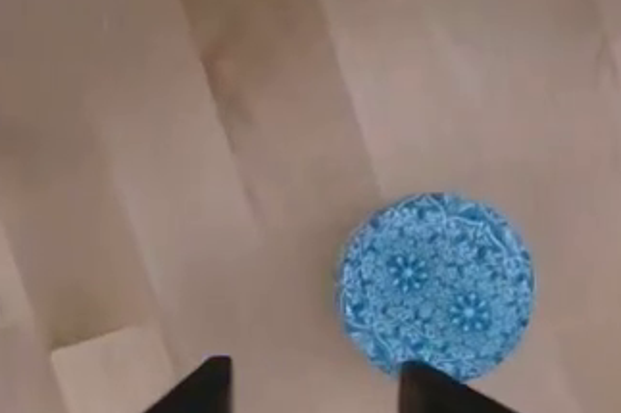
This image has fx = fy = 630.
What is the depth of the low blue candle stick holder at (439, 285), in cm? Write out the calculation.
Physical size: about 6.2 cm
Edge pixels: (336, 272), (533, 299)
Size in the image = sqrt((533 - 336)^2 + (299 - 272)^2) = 199 px
Depth = focal length * physical size / size in the image = 630 * 6.2 / 199 = 19.6 cm
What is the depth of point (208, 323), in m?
0.240
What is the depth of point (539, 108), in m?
0.226
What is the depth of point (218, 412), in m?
0.084
